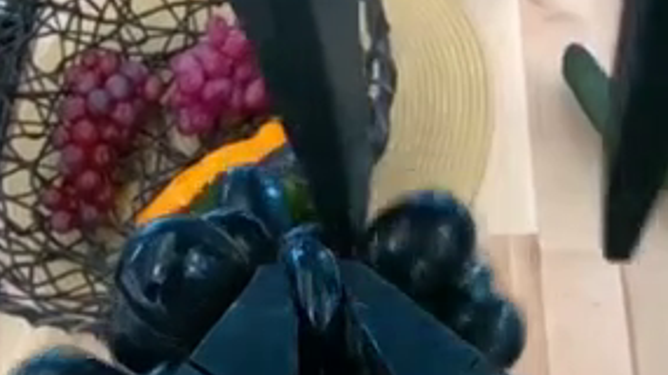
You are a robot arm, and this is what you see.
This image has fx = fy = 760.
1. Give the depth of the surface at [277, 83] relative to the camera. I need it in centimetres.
About 12.7 cm from the camera.
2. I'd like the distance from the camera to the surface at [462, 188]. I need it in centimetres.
I'd estimate 50.7 cm.
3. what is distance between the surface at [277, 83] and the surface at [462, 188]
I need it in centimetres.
About 39.1 cm, straight-line.
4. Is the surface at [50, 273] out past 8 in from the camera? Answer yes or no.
Yes
